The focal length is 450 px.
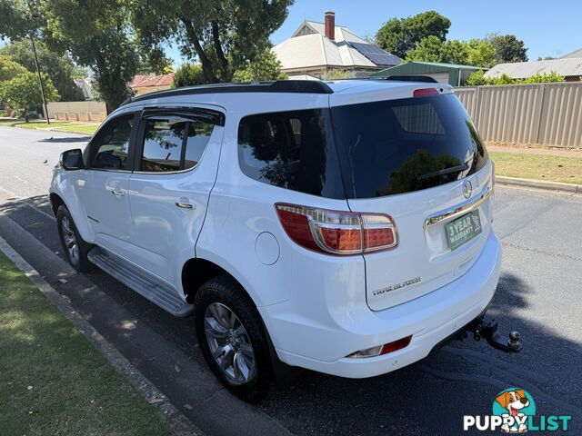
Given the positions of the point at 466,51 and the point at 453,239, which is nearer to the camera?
the point at 453,239

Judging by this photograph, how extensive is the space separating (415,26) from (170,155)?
68.6 meters

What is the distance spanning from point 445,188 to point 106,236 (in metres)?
3.16

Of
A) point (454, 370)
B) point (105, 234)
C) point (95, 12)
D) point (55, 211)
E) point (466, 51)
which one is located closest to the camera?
point (454, 370)

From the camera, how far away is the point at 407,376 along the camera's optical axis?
3.11 meters

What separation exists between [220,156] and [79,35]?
14411 mm

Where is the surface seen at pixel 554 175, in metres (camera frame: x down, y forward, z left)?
(-0.86, 9.05, -5.34)

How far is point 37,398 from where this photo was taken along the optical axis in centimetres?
283

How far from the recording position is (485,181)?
2898mm

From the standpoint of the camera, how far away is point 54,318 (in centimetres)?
387

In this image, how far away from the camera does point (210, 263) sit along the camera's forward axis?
9.48ft

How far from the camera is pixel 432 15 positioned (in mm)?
63281

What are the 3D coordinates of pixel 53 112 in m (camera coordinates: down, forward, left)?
(-12.31, 51.88, 27.64)

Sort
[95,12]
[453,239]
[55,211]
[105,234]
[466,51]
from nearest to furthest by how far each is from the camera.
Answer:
1. [453,239]
2. [105,234]
3. [55,211]
4. [95,12]
5. [466,51]

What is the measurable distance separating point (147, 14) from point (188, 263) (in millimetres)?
13739

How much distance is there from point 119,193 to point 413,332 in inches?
105

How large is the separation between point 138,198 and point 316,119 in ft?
5.94

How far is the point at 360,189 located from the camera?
221 cm

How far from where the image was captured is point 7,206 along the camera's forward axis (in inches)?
344

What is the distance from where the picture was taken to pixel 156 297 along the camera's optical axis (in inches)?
138

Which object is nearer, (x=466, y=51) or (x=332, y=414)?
(x=332, y=414)

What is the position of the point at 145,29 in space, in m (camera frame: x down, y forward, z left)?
(-7.09, 16.77, 5.48)

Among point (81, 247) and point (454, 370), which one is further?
point (81, 247)
